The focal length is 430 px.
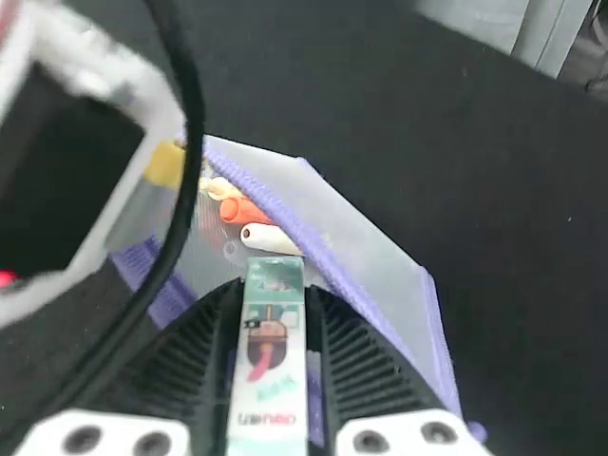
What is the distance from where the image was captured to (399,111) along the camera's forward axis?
32.3cm

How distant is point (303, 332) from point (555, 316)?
0.237 m

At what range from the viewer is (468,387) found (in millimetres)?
268

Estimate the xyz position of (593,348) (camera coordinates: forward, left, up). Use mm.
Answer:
(276, -182, -77)

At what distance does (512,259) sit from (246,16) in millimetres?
273

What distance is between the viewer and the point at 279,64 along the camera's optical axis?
0.331 m

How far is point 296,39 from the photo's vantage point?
33.8cm

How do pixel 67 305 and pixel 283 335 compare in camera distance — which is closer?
pixel 283 335

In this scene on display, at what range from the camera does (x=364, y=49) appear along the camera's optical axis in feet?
1.107

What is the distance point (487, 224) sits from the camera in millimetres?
299

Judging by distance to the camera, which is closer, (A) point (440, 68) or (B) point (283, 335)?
(B) point (283, 335)

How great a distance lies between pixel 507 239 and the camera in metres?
0.296

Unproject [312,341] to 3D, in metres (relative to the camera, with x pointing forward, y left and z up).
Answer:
(0.115, 0.000, -0.030)

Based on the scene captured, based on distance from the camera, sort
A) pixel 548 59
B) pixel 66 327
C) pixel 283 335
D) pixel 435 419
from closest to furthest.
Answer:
pixel 435 419, pixel 283 335, pixel 66 327, pixel 548 59

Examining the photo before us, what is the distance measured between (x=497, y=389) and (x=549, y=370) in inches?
1.45

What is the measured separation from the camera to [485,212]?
0.301 m

